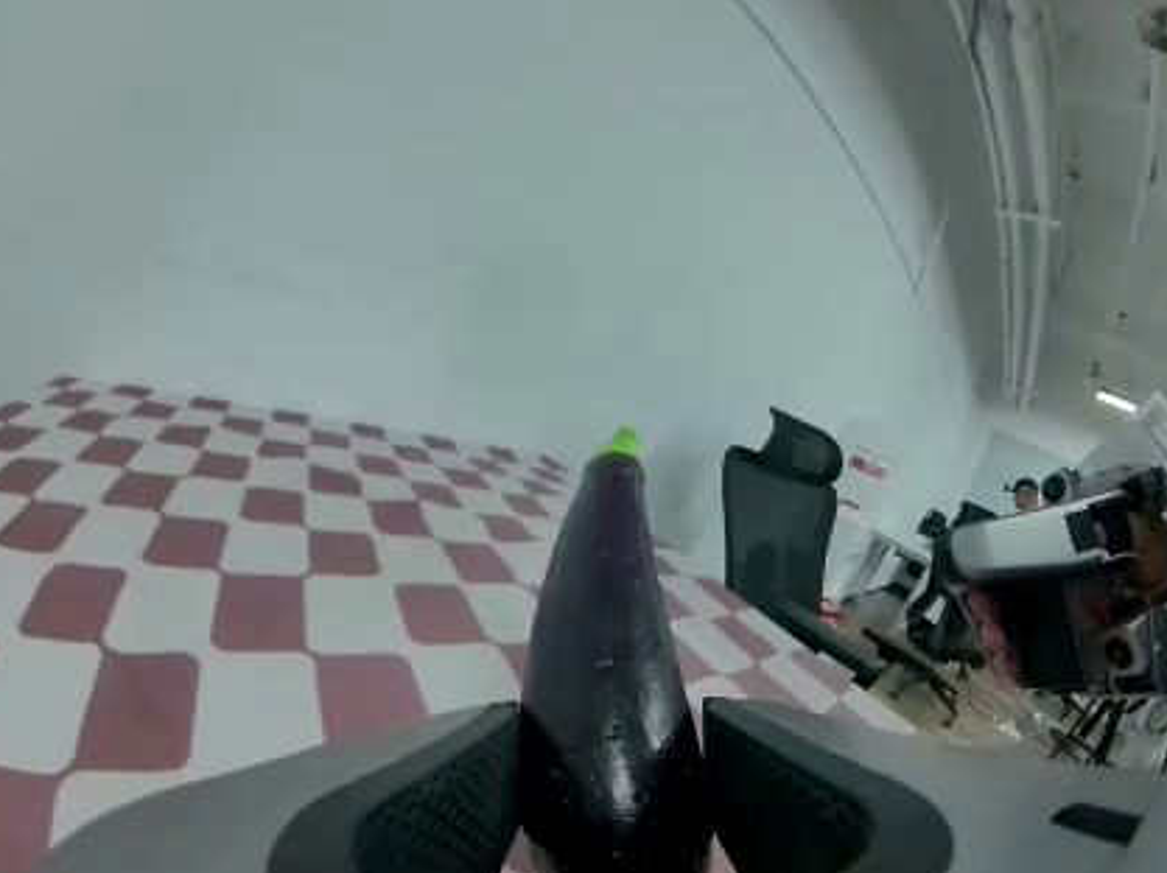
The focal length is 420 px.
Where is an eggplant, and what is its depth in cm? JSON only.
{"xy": [617, 810], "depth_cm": 8.5}
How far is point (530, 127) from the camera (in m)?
0.658
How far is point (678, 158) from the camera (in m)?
0.856
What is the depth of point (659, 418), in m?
1.165
